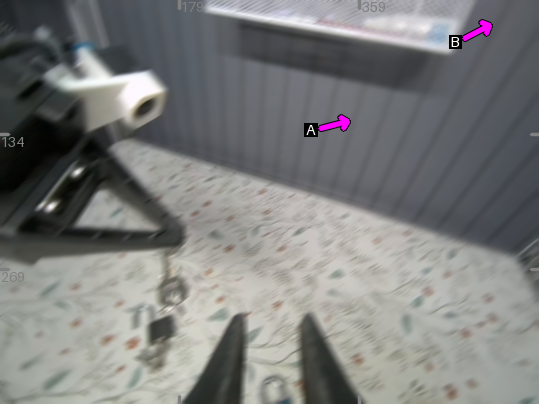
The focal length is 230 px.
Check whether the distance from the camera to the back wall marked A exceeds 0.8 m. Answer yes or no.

No.

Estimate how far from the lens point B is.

0.358 m.

